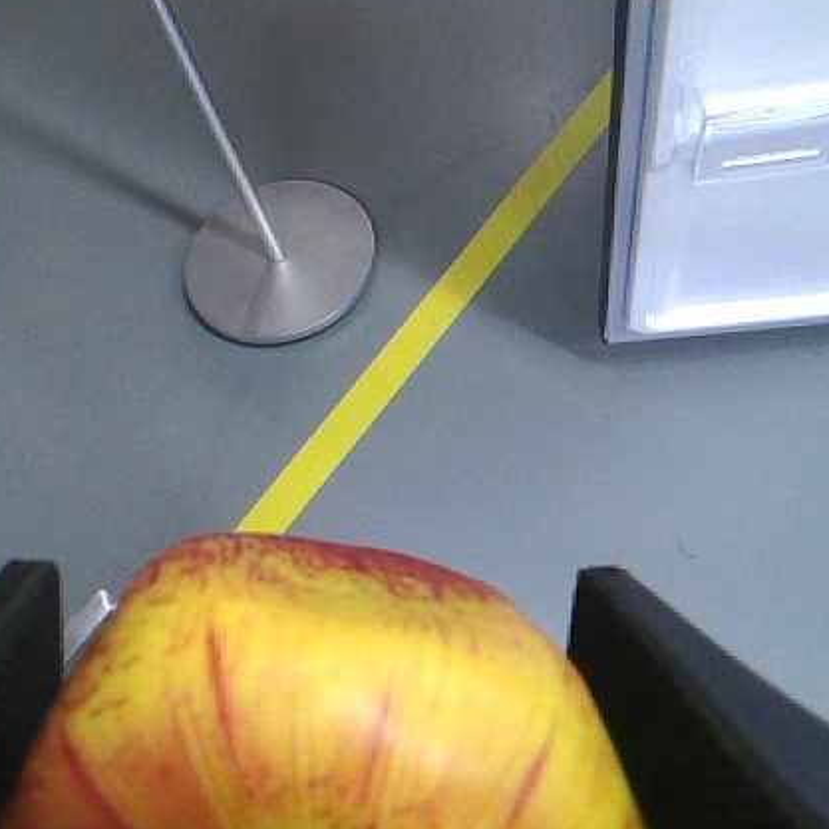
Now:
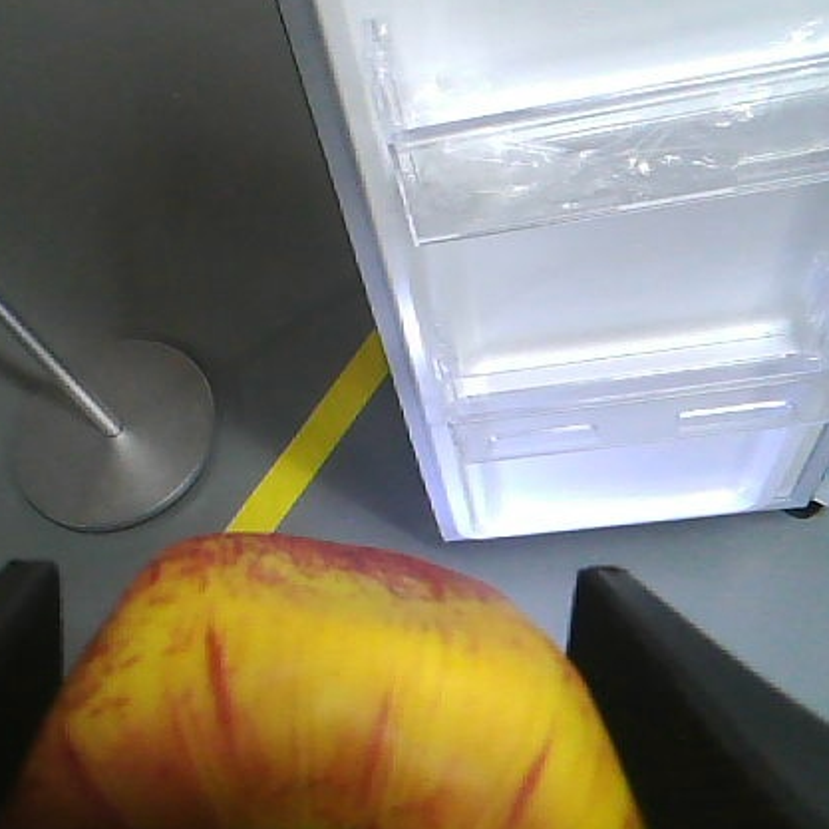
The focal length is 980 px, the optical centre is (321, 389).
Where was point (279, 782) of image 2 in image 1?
moved
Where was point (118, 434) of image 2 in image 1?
[281, 261]
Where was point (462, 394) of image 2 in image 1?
[691, 130]
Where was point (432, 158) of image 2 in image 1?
out of view
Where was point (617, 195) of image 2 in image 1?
out of view
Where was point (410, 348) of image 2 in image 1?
[661, 68]
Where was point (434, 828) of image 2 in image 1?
moved
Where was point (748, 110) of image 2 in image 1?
out of view
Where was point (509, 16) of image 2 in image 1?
out of view
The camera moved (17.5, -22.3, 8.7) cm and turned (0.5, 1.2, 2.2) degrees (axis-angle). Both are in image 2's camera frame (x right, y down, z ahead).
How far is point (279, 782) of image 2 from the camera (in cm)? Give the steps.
Match in image 1: it moved, so can't triangulate
Depth by eye ≈ 8.3 cm
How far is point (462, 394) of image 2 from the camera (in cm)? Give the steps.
Match in image 1: (691, 130)
Lens distortion: small
With the camera's turn undone = (691, 130) rotated by (-0.5, -1.2, -2.2) degrees = (657, 128)
Parallax in y = 128 − 394 = -266 px
Pixels from centre = 128 − 389 = -261 px
Depth = (focal length × move down − pixels from centre × move ahead) / parallax = (980 × (-22.3) − (-261) × 8.7) / (-266) = (-21854 − (-2270.7)) / (-266) = -19583.3 / (-266) = 73.6 cm
